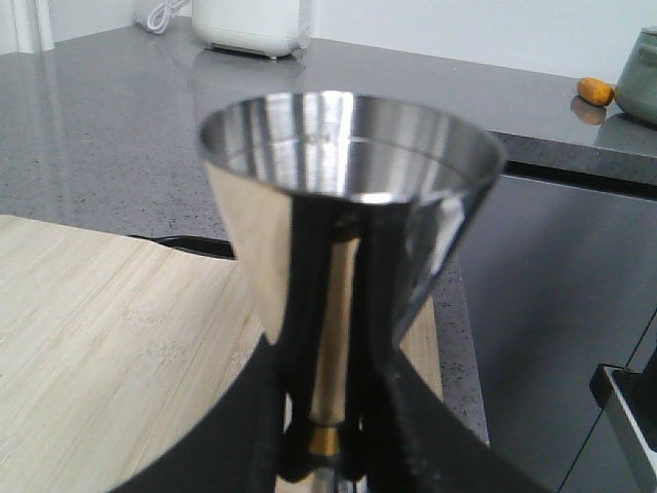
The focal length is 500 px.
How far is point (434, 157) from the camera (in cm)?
10.6
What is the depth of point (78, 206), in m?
0.381
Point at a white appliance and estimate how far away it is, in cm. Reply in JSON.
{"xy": [270, 28], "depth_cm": 89.9}
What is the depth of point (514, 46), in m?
1.194
